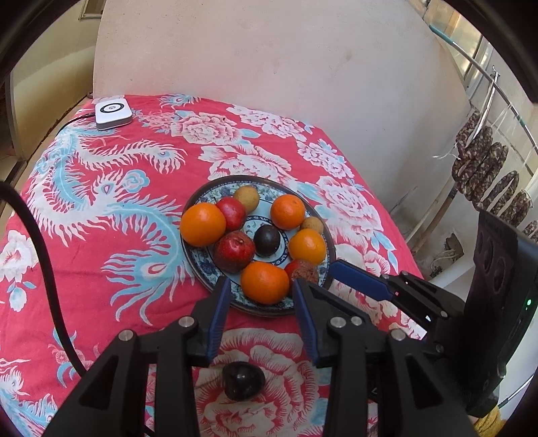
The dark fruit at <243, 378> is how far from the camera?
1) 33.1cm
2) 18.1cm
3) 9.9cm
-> 3)
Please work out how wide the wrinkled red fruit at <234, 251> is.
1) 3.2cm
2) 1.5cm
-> 1)
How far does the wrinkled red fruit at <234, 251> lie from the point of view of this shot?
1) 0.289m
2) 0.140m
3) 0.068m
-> 2)
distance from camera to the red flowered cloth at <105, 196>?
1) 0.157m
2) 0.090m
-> 1)
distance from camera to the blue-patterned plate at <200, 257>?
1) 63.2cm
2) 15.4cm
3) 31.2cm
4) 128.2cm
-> 2)
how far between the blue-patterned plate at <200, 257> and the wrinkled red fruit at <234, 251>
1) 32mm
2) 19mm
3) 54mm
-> 1)
